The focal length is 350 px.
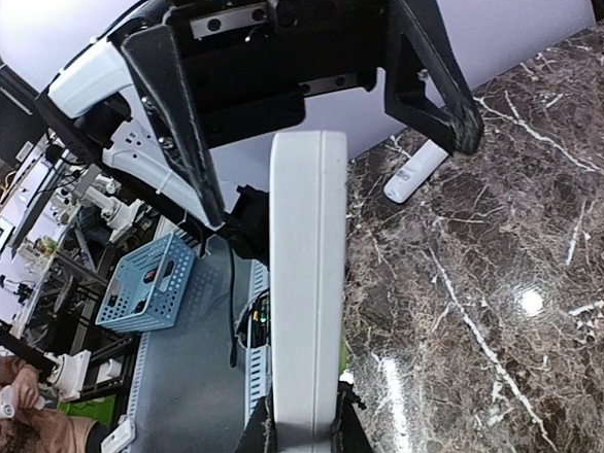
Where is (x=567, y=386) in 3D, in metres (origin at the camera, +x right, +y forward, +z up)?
(0.240, 0.234, -0.144)

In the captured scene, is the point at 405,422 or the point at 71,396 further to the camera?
the point at 71,396

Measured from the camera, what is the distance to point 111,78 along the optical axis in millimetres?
278

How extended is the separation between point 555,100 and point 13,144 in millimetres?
1079

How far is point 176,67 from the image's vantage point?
10.8cm

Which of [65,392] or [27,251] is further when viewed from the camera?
[27,251]

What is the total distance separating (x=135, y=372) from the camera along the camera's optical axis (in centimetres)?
69.4

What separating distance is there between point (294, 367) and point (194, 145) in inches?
2.70

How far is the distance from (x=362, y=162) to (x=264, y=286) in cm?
27.6

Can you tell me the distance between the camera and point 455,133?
117mm

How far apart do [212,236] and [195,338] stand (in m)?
0.265

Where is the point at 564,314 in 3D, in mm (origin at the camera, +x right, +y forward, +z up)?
(257, 272, -85)

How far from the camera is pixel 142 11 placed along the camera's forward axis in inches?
8.31

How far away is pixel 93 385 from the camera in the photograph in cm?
76.6

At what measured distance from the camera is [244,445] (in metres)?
0.066

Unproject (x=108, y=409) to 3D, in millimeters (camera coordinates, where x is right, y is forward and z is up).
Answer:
(-475, 697, -447)

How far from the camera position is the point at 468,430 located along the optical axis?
0.271m

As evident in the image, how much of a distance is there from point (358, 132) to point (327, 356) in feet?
2.043

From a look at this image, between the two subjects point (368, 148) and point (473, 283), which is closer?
point (473, 283)

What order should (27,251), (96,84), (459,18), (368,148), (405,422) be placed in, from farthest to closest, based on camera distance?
1. (27,251)
2. (368,148)
3. (459,18)
4. (405,422)
5. (96,84)

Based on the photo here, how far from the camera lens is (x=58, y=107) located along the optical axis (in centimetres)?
33.8

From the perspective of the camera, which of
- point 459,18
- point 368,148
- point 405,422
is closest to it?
point 405,422

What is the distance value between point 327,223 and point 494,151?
0.467 meters
